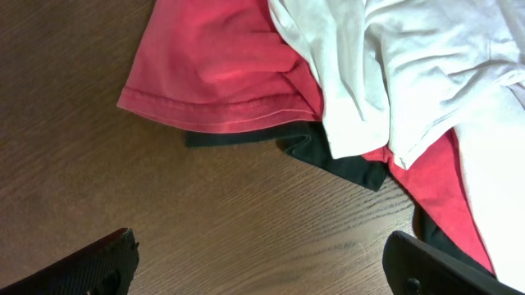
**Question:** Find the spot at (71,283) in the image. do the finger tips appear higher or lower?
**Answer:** Higher.

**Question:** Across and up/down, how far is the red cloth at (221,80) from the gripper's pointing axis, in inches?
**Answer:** Left: 1.1 inches and up: 1.3 inches.

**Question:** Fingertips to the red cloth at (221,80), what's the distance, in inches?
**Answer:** Roughly 5.3 inches.

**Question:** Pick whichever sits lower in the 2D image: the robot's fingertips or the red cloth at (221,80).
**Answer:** The robot's fingertips.

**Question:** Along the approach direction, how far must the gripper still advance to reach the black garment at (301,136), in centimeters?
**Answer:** Roughly 10.9 centimeters.

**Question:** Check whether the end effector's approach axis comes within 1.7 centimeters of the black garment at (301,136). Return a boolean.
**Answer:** False

